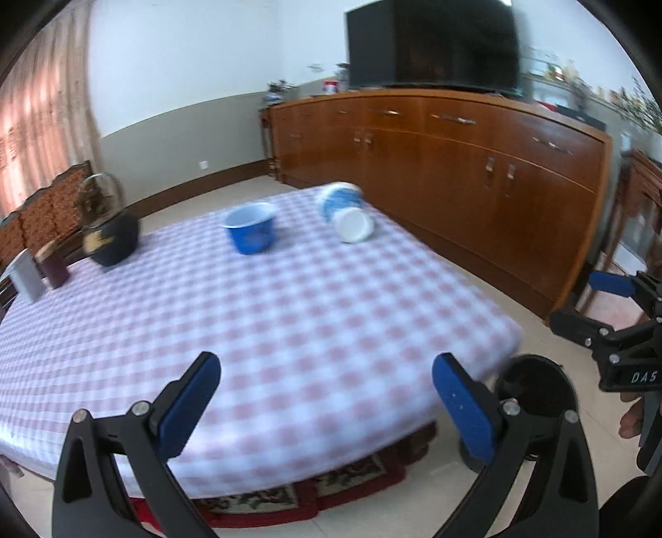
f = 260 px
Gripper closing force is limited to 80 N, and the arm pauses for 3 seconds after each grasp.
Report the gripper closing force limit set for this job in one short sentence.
The gripper closing force is limited to 80 N.
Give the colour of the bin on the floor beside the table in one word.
Black
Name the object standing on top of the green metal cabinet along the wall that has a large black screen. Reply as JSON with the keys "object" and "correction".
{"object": "television", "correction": "The cabinet is brown and looks wooden, not green metal."}
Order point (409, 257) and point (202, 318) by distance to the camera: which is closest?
Point (202, 318) is the nearer one.
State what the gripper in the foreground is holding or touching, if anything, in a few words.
Nothing; its jaws are empty.
